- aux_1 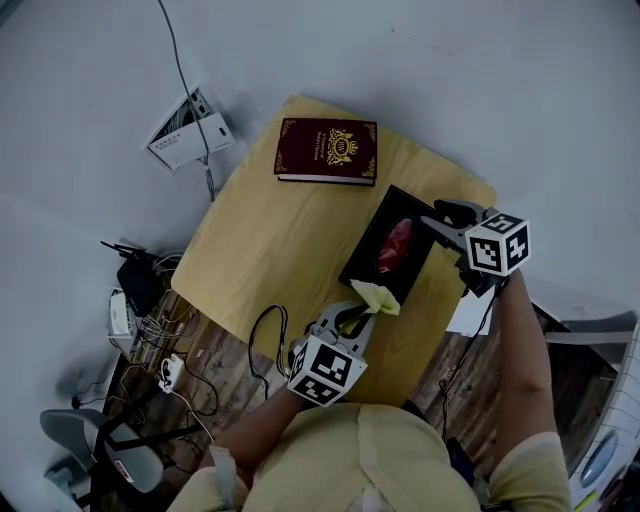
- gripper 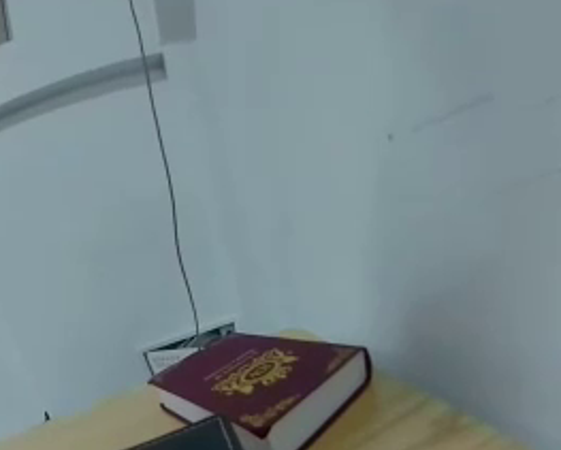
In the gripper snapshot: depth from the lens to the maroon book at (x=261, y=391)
27.3 cm.
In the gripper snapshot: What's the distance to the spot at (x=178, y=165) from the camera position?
92.2 cm.
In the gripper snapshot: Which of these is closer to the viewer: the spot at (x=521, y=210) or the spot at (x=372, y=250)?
The spot at (x=521, y=210).
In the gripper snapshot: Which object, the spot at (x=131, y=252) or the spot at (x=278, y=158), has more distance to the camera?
The spot at (x=131, y=252).
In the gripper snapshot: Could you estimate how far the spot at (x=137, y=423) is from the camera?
33.2 cm.
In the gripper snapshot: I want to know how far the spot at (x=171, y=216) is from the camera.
91.2 cm.
